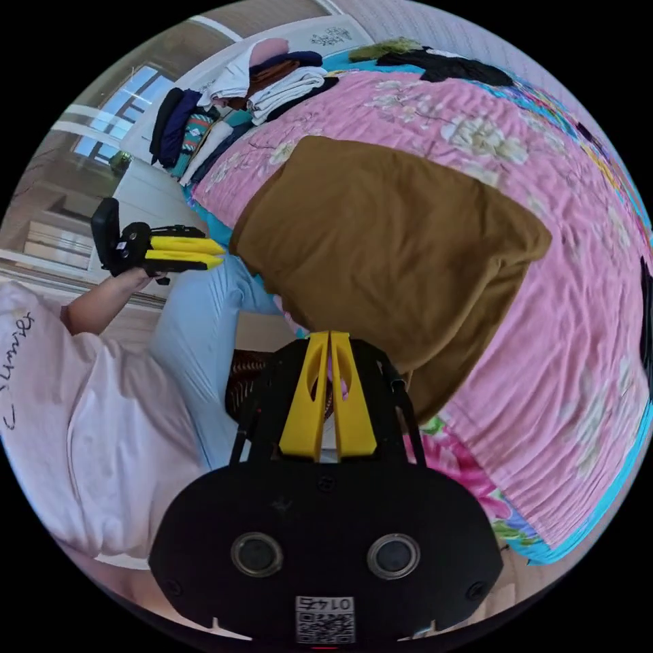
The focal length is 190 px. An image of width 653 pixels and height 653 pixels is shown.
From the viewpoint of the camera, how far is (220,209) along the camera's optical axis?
1.237 ft

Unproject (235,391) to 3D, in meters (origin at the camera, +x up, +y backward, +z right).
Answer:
(-0.119, -0.351, -0.189)

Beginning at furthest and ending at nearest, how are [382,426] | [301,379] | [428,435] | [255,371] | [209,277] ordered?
[255,371] > [209,277] > [428,435] > [301,379] > [382,426]

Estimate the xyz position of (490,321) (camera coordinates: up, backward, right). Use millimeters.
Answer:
(11, -145, 158)

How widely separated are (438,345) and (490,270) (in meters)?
0.10

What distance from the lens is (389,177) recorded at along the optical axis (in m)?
0.20

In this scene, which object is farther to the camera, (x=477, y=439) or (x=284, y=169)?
(x=284, y=169)

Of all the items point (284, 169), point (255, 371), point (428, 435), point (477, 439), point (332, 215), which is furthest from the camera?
point (255, 371)

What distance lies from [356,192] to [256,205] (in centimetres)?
20.1

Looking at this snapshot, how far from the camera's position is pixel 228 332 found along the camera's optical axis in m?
0.38

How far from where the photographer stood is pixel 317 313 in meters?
0.24

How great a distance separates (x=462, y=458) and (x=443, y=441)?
3.3 centimetres

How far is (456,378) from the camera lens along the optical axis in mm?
161

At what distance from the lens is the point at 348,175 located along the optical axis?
225 millimetres

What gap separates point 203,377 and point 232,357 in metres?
0.14

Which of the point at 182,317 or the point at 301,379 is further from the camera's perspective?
the point at 182,317

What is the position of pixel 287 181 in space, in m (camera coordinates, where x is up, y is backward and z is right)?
(0.269, -0.273, -0.073)

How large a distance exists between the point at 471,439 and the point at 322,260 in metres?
0.28

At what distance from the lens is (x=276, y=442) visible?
0.06m

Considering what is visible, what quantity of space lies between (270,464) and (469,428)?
0.21 meters

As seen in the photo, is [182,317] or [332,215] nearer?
[332,215]

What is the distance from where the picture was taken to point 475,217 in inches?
5.96

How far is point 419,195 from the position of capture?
18.2cm
